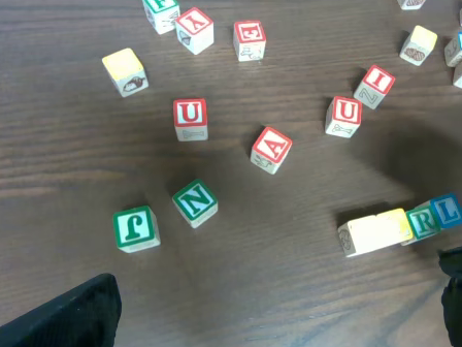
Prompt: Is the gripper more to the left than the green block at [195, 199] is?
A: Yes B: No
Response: B: No

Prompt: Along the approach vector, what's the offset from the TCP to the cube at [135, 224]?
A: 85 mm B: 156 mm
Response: B: 156 mm

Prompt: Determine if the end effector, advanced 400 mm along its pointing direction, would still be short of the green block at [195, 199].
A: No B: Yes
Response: A: No

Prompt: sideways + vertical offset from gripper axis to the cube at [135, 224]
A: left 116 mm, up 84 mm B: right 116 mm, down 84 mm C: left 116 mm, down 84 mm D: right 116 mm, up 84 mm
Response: C: left 116 mm, down 84 mm

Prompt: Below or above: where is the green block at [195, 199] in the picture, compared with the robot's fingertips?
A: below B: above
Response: B: above

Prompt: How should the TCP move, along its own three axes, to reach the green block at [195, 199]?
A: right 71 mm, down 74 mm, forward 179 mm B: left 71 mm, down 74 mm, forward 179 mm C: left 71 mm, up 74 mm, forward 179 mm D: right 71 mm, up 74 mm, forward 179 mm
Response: B: left 71 mm, down 74 mm, forward 179 mm

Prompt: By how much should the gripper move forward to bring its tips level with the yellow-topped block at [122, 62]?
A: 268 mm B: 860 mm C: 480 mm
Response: A: 268 mm

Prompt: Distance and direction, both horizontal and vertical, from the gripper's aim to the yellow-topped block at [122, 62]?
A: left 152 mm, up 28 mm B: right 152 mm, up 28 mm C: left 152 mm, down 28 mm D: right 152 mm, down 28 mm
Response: A: left 152 mm, up 28 mm

